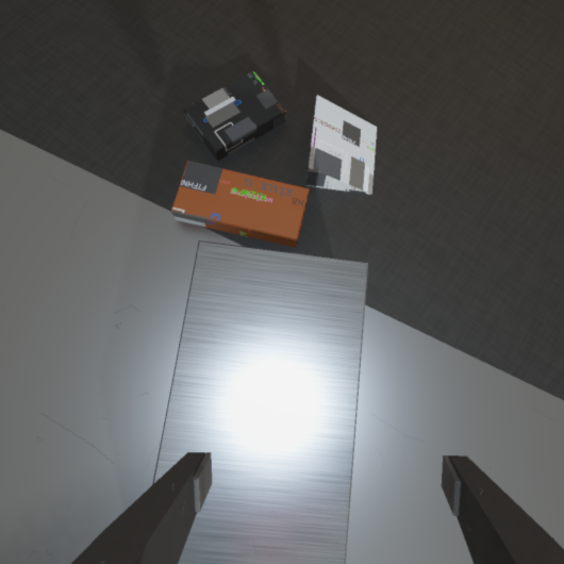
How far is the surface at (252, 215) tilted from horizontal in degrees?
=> 0°
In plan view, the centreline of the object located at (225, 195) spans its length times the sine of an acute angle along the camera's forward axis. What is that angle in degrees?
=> 13°
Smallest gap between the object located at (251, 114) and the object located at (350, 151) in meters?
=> 0.021 meters
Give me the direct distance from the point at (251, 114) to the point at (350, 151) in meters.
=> 0.076 meters
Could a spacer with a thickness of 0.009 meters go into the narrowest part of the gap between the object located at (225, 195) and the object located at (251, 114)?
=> yes
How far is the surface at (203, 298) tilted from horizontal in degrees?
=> 0°
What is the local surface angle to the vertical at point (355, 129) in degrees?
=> 62°
